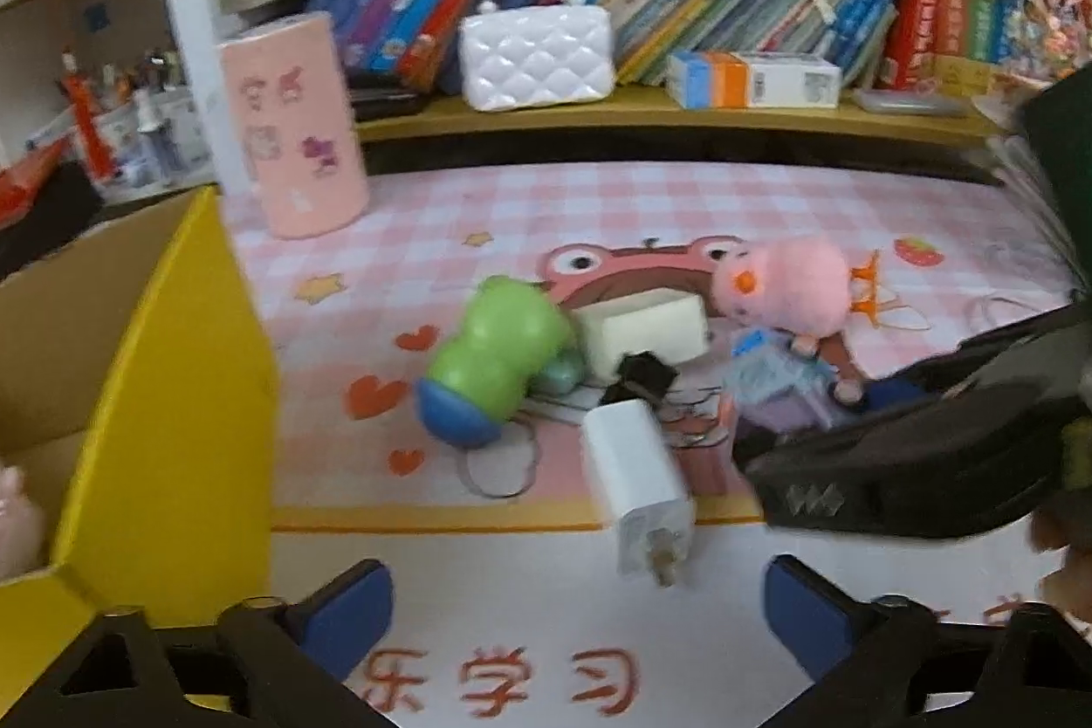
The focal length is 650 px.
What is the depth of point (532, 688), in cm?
20.7
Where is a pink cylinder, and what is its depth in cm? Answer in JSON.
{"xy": [294, 115], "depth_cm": 38.7}
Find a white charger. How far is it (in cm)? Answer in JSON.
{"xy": [633, 477], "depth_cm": 22.0}
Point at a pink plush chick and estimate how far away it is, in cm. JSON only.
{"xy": [784, 285], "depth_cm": 31.0}
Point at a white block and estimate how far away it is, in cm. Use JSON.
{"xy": [662, 320], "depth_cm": 29.1}
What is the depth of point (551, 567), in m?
0.243
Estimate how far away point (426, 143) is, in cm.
56.0
